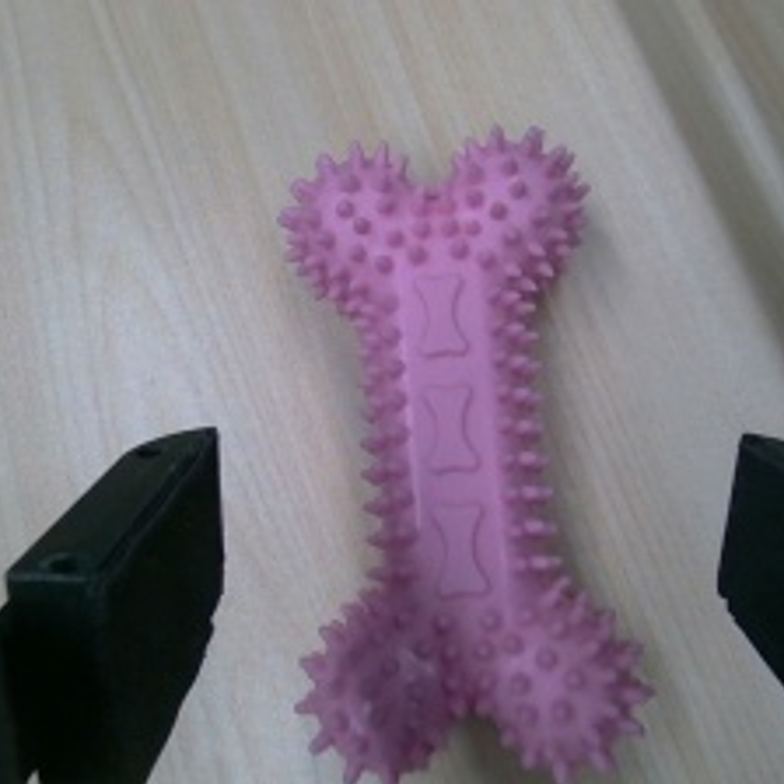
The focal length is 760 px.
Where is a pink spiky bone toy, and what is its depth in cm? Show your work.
Pixel: (474, 635)
Opposite edges: (452, 168), (474, 710)
Apparent span = sqrt((474 - 452)**2 + (710 - 168)**2) = 542 px
Actual span ~ 9.7 cm
Depth = focal length * actual span / apparent span = 760 * 9.7 / 542 = 13.6 cm
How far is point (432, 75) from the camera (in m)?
0.177
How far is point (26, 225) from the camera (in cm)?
18.1
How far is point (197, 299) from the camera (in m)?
0.172
